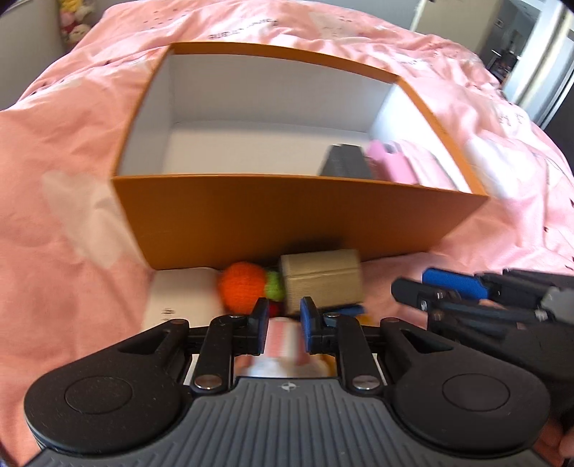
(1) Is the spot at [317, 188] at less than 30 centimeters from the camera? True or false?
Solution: True.
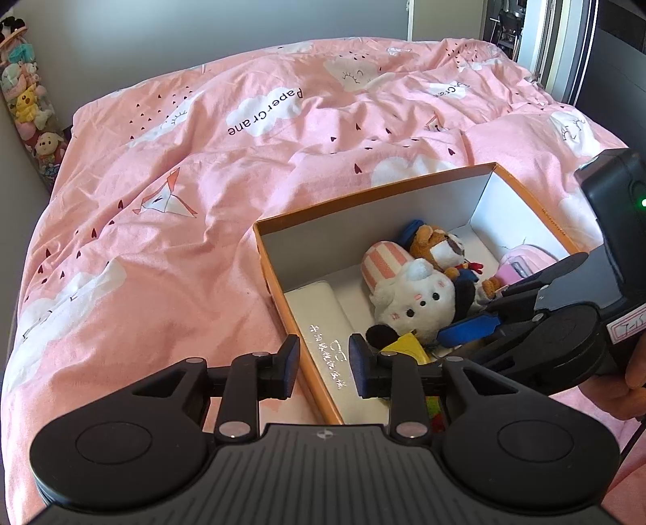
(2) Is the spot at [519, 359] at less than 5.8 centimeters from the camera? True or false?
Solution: False.
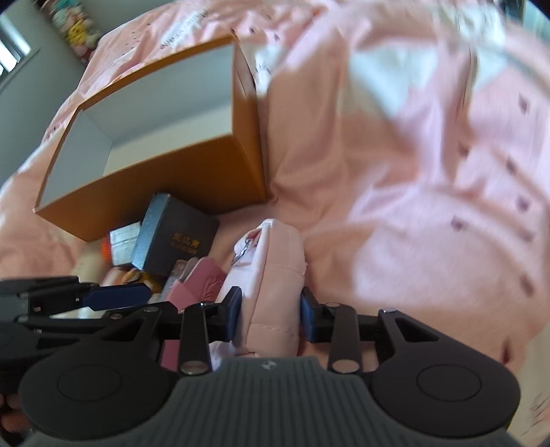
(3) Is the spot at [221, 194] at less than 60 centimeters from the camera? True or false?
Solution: True.
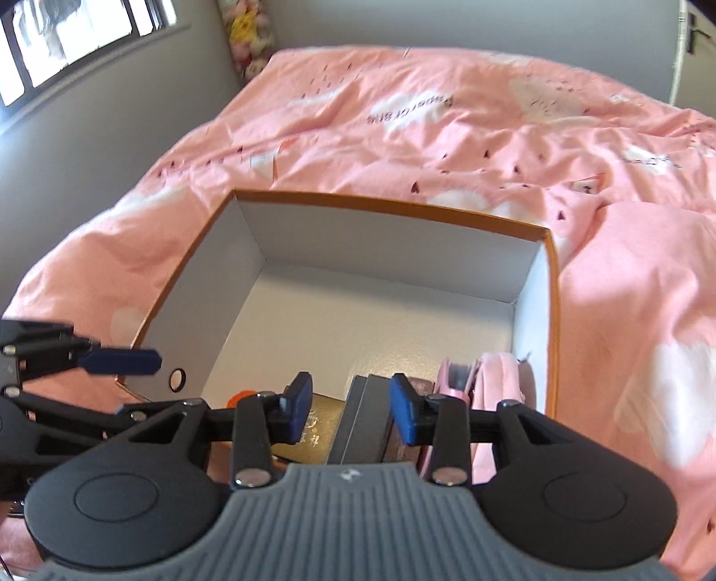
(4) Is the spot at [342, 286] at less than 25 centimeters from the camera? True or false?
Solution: False.
